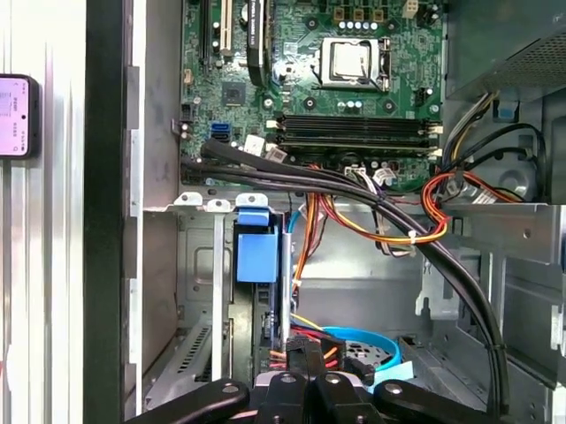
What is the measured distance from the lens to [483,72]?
0.279 m

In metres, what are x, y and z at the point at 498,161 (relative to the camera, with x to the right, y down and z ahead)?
(0.213, -0.055, 0.344)

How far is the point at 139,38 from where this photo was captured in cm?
17.5

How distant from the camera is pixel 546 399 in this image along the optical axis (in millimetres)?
196

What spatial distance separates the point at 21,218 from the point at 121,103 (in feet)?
0.831

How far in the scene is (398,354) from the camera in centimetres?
17.5

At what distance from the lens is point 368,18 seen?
32.6 cm

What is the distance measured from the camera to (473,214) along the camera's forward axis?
273 mm

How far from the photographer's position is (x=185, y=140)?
0.325m

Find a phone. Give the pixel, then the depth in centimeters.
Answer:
[16, 115], 32.4 centimeters

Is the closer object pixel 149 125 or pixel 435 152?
pixel 149 125

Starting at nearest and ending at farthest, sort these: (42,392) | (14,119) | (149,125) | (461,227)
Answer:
(149,125)
(461,227)
(14,119)
(42,392)

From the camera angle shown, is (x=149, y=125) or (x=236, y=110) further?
(x=236, y=110)

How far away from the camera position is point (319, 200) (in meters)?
0.274

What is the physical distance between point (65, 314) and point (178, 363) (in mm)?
171

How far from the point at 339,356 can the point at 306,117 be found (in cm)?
21.0

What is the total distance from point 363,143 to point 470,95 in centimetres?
11.2

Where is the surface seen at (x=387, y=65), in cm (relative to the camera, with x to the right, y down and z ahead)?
(9.8, -14.1, 32.5)
